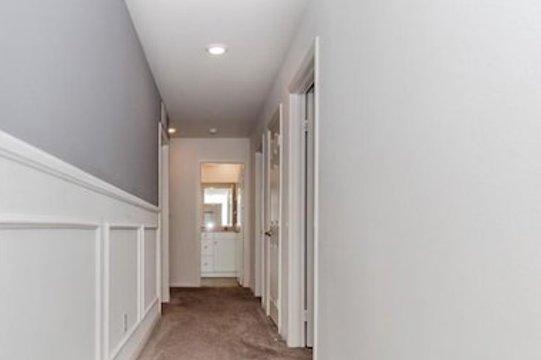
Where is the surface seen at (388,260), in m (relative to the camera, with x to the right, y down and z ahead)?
(0.37, 0.26, 1.46)

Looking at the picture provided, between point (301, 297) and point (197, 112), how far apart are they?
2.78 meters

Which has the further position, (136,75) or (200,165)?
(200,165)

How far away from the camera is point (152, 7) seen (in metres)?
2.69

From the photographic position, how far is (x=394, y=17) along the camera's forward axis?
59.4 inches

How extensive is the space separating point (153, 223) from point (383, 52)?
2.67 meters

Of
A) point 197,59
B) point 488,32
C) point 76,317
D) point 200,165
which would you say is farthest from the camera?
point 200,165

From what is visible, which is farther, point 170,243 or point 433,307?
point 170,243

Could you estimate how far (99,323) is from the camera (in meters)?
1.76

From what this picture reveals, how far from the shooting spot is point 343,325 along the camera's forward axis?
1.89m

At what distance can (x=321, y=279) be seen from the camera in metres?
2.28

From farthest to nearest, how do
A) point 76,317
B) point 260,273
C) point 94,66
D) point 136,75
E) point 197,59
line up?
point 260,273 > point 197,59 > point 136,75 > point 94,66 > point 76,317

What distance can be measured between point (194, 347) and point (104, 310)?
1.32 metres

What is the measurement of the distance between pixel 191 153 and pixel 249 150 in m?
0.86

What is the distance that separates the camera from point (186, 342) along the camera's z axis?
10.4 feet

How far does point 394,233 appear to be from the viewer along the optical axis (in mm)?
1426

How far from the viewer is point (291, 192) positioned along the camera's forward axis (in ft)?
10.6

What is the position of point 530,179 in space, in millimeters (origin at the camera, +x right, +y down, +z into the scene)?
(465, 4, 877)

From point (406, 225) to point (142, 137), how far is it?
2.40 meters

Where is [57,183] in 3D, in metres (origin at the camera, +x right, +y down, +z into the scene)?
(-0.68, 0.01, 1.33)

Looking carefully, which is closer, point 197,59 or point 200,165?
point 197,59

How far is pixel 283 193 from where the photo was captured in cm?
354

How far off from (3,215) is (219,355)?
2208 mm
